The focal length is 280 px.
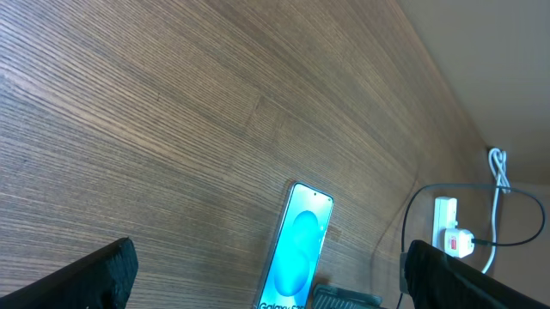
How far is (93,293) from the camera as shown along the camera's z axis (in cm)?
7.3

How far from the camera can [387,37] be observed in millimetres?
432

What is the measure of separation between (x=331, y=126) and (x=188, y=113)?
7.26 inches

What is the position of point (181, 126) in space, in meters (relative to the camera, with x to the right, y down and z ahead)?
(-0.079, -0.024, 0.234)

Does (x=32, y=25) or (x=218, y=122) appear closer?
(x=32, y=25)

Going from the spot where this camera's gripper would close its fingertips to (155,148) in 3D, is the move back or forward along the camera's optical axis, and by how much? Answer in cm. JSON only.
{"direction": "forward", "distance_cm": 12.6}

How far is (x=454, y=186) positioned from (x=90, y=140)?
67.4cm

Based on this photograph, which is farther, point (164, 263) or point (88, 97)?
point (164, 263)

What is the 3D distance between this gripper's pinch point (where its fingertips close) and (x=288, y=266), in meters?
0.22

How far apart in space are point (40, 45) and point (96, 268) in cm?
17.7

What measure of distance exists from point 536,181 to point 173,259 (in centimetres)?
105.7

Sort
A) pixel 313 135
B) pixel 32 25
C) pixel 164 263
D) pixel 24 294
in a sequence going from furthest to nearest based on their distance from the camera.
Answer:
pixel 313 135, pixel 164 263, pixel 32 25, pixel 24 294

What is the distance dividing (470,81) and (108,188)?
0.65 m

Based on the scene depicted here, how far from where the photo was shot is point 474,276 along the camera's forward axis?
6.7 cm

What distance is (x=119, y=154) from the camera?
20.5cm

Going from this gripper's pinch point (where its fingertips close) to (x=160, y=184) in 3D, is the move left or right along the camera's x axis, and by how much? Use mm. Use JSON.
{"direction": "left", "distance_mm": 92}

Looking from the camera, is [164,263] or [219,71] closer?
[164,263]

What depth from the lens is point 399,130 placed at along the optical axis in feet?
1.50

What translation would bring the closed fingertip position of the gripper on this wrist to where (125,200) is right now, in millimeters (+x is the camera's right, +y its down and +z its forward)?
(-112, 0, 113)

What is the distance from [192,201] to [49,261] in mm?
102

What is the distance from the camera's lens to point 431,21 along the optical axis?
1.532 ft

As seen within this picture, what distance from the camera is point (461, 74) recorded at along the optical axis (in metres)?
0.55

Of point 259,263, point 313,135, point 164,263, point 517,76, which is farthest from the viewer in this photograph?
point 517,76

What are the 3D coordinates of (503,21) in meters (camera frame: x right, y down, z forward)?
(0.350, -0.205, 0.423)

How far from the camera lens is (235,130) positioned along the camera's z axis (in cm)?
26.7

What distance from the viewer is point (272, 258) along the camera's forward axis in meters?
0.29

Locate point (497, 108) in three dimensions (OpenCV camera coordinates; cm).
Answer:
(48.9, -10.3, 60.6)
